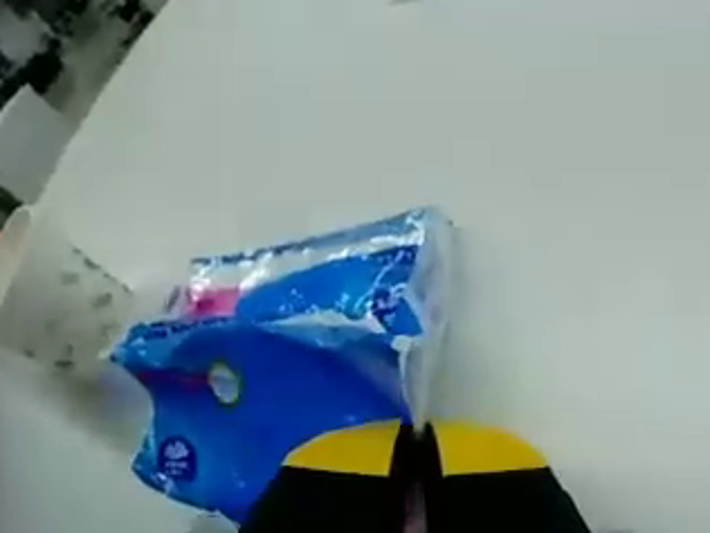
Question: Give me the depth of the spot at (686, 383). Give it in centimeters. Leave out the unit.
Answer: 10.1

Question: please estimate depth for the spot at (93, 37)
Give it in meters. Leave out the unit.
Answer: 3.840

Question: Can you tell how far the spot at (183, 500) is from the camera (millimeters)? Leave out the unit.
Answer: 149

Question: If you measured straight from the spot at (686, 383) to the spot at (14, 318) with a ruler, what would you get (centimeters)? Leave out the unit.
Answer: 23.7

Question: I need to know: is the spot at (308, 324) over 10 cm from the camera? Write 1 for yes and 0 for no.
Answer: 1

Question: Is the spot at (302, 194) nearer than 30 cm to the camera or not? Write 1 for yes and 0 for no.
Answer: 1

